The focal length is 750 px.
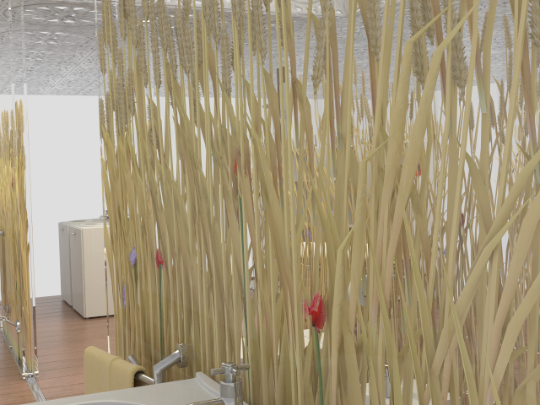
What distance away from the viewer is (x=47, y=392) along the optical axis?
171 inches

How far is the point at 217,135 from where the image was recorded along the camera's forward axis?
4.13ft

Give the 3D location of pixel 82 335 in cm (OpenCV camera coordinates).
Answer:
(-147, 104, 592)

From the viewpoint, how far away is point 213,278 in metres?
1.31

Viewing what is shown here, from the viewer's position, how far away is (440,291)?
709 millimetres

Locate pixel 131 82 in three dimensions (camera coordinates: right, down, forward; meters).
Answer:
(-0.33, -0.29, 1.80)

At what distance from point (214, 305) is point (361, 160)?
0.56m

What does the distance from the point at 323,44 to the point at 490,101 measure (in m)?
0.31

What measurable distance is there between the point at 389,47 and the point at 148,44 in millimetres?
972

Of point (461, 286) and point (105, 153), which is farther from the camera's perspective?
point (105, 153)

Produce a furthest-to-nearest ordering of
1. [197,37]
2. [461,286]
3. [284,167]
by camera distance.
[197,37] → [284,167] → [461,286]

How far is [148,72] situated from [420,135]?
1.04 metres

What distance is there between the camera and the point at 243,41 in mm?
1134

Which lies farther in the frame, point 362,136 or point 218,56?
point 218,56

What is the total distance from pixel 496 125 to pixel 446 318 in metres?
0.19

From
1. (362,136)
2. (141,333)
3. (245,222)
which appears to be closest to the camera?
(362,136)

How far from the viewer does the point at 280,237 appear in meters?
1.04

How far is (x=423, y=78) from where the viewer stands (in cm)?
72

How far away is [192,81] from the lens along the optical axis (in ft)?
4.49

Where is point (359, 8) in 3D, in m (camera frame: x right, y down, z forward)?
(0.10, -0.21, 0.82)

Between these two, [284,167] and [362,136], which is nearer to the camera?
[362,136]

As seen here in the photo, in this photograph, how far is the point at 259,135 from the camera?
1094 mm

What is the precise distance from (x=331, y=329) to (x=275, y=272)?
0.17 m
